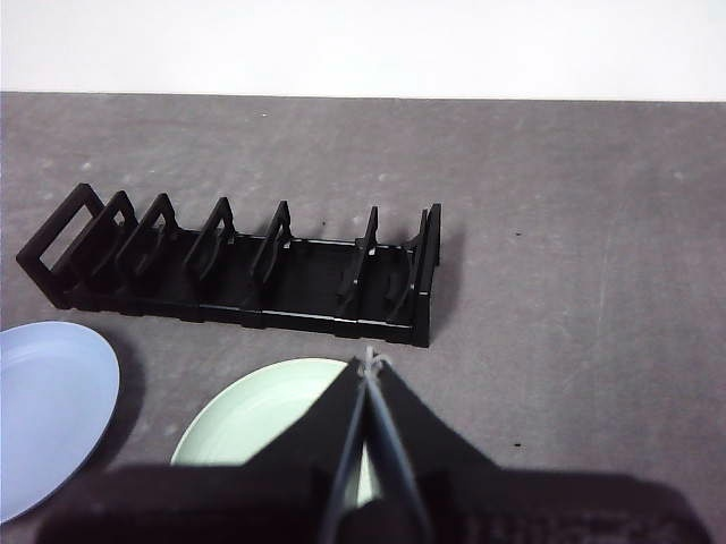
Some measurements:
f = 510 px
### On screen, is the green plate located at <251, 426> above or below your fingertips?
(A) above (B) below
B

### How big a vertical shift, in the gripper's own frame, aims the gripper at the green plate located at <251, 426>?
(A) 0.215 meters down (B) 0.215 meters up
A

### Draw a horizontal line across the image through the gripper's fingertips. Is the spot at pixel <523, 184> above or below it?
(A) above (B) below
A

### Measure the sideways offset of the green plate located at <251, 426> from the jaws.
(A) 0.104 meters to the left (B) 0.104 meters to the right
A

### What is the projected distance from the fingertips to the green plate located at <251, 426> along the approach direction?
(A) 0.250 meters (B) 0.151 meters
A

